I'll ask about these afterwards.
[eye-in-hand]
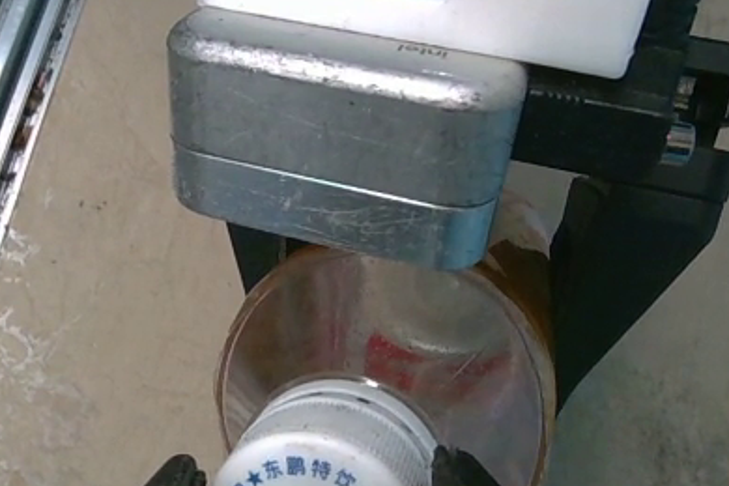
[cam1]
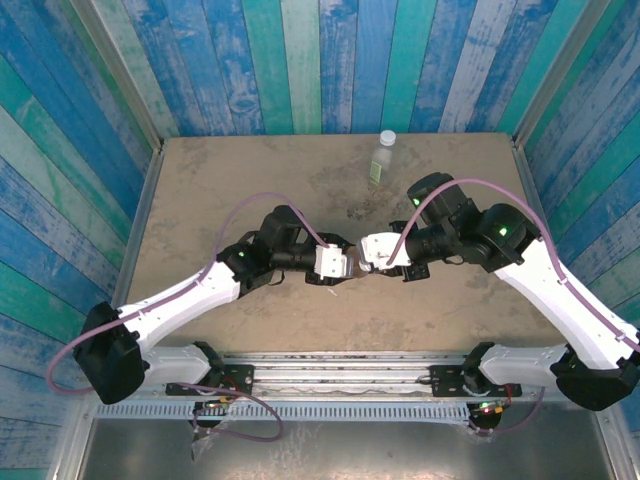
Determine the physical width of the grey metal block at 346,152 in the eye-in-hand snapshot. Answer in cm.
2.4
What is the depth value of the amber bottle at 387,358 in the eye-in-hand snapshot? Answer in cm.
12.7
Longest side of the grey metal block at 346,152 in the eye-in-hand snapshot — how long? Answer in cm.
3.9
